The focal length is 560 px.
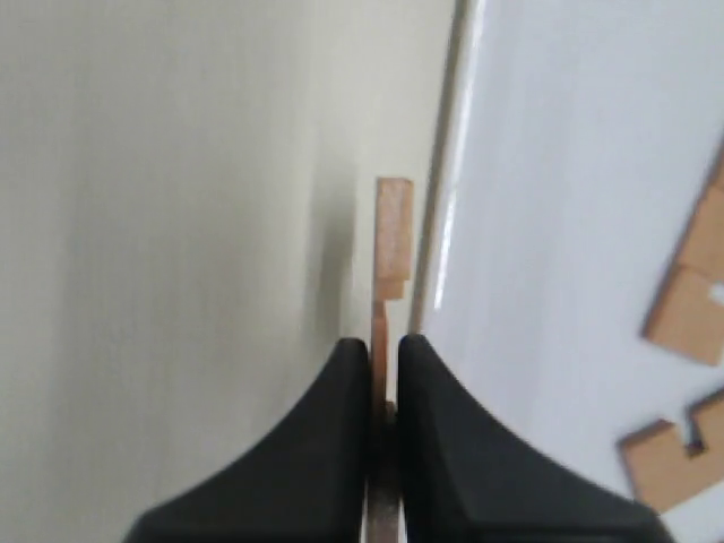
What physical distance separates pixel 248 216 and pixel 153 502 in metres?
0.08

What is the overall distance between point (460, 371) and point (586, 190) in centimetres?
6.6

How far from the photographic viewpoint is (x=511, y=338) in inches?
6.60

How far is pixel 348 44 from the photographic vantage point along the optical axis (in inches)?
5.95

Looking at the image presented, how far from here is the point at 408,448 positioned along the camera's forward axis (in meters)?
0.09

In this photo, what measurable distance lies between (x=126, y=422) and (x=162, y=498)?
2.4 cm

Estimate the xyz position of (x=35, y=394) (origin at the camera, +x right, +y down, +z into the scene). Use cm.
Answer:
(-8.5, 3.8, 14.7)

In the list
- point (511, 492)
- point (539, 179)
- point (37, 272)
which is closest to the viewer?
point (511, 492)

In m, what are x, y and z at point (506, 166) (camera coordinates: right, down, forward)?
(0.042, -0.024, 0.162)

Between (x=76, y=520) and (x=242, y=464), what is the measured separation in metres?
0.11

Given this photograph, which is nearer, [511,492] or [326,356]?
[511,492]

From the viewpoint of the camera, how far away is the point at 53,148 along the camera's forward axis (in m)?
0.14

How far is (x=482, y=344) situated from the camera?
0.545ft

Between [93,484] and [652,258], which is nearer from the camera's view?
[93,484]

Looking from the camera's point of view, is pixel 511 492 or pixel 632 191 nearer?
pixel 511 492

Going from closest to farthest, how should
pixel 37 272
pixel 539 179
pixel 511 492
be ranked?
pixel 511 492 < pixel 37 272 < pixel 539 179

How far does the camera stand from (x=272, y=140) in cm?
15.0

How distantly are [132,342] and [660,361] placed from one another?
15.8 cm

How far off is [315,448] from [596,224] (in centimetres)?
12.7

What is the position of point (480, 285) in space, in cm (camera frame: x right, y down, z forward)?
(3.5, 1.1, 16.4)

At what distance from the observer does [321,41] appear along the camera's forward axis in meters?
0.15

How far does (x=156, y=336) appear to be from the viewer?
0.493 ft

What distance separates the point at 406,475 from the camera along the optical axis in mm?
99
